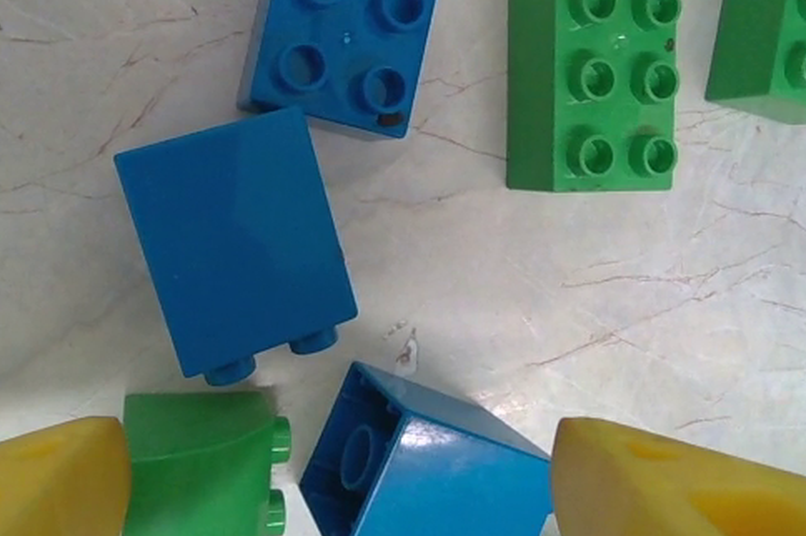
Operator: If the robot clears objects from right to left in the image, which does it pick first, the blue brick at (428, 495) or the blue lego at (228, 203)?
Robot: the blue brick
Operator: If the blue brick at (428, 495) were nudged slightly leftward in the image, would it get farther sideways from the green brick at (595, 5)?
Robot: yes
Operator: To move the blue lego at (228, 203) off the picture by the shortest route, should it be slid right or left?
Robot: left
